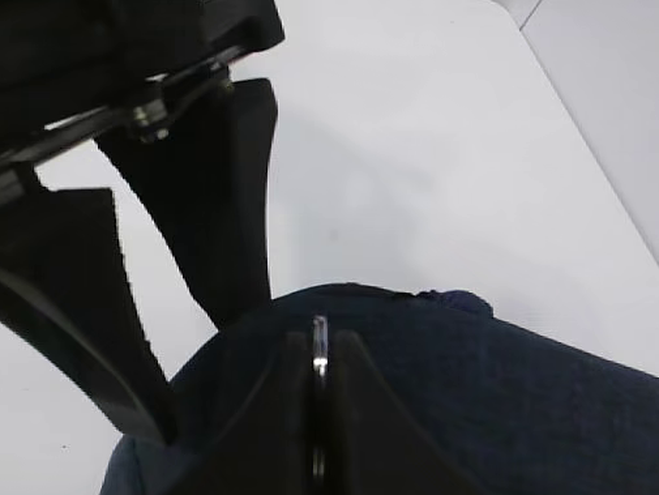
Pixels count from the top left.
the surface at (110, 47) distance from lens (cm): 13
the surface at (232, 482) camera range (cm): 7
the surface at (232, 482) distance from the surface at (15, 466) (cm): 30
